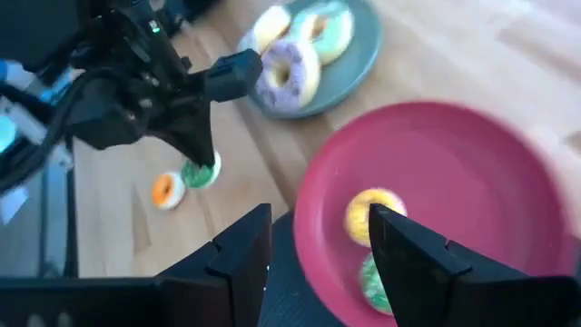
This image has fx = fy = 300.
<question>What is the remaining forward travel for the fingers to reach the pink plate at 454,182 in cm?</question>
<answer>12.9 centimetres</answer>
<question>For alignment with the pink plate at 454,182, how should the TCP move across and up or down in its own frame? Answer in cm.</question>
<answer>Right 12.3 centimetres / down 4.4 centimetres</answer>
